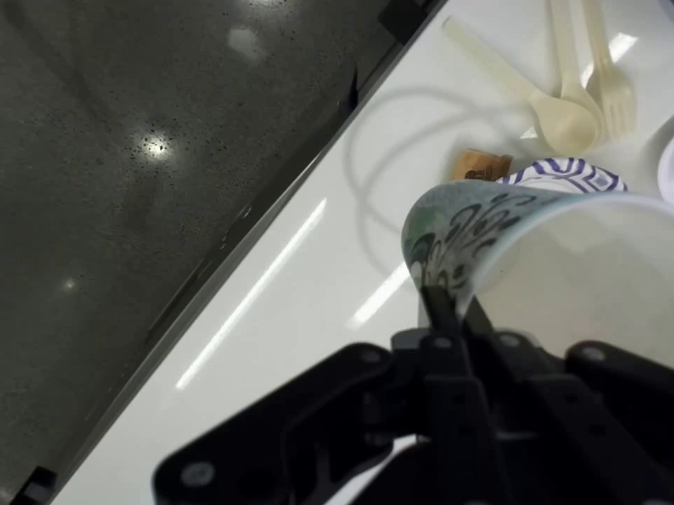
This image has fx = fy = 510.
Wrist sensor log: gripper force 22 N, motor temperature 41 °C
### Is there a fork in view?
Yes, at the top right.

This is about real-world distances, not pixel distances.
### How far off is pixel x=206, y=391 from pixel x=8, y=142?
1114 mm

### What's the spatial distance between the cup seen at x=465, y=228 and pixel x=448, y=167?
271 mm

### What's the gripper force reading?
22 N

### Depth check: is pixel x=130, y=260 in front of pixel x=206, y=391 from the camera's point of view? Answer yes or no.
No

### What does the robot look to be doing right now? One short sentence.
It seems to be picking up or moving a patterned cup over a white table.

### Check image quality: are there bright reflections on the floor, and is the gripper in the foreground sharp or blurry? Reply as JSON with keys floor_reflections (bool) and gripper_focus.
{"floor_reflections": true, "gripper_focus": "blurry"}

